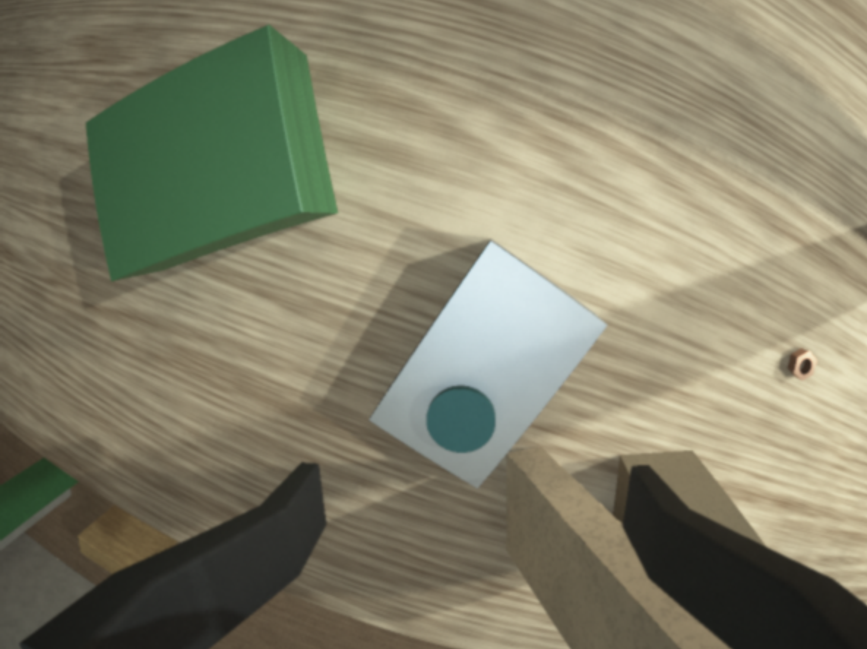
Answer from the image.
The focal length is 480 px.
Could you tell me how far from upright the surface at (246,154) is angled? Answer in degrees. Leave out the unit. 90
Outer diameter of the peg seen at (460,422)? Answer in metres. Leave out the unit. 0.040
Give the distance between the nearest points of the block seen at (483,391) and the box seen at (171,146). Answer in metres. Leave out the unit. 0.088
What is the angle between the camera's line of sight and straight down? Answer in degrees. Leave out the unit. 14
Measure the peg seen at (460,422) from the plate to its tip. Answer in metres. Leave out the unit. 0.007
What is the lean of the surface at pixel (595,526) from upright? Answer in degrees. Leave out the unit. 0
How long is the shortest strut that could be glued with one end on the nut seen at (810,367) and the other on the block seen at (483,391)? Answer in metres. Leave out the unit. 0.155
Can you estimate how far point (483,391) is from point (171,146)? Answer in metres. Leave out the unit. 0.230
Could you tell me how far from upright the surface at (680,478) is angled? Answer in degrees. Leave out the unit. 0
